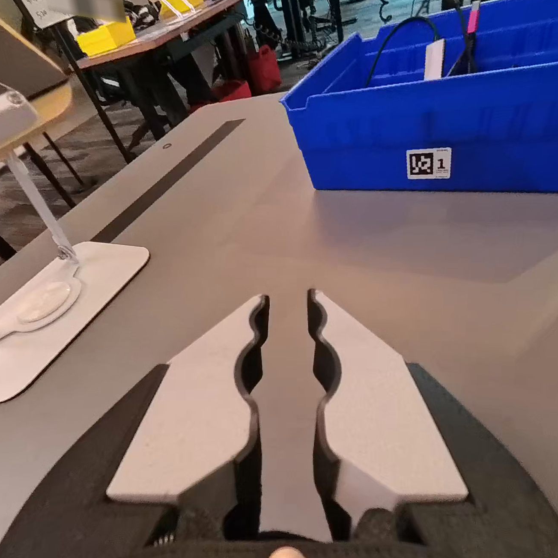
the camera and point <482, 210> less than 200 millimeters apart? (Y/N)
N

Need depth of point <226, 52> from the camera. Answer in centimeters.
310.8 centimeters

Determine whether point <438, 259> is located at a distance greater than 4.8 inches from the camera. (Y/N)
Y

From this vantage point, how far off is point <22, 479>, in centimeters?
24.3 centimeters

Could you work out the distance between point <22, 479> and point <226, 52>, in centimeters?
344.5 centimeters

